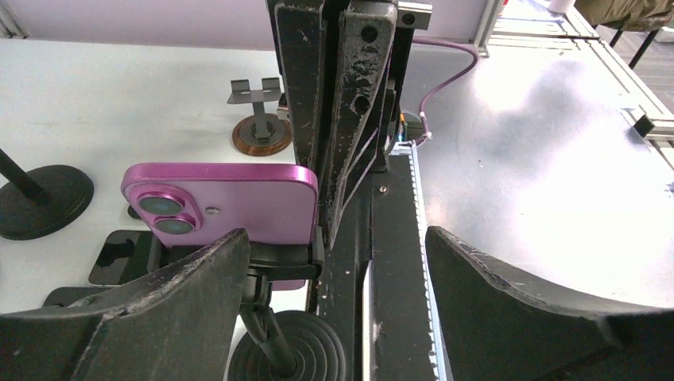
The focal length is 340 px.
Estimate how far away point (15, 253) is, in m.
0.395
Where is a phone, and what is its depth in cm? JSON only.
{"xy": [195, 200], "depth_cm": 12.9}
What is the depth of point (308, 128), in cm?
17.5
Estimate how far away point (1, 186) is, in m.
0.433
